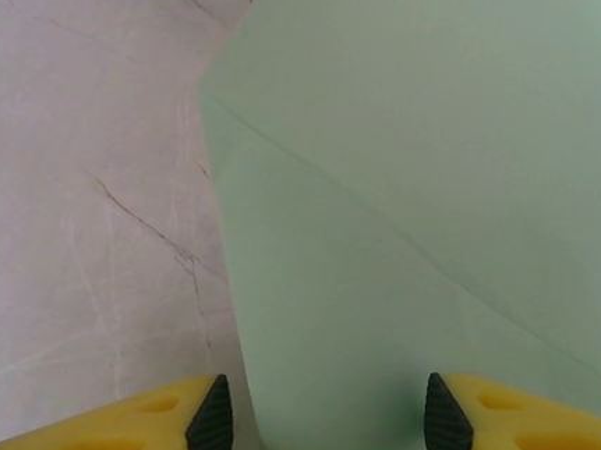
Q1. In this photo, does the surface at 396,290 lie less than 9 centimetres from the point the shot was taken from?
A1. no

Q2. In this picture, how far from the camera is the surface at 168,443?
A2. 6.9 centimetres

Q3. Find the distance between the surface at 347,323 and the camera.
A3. 10.9 centimetres

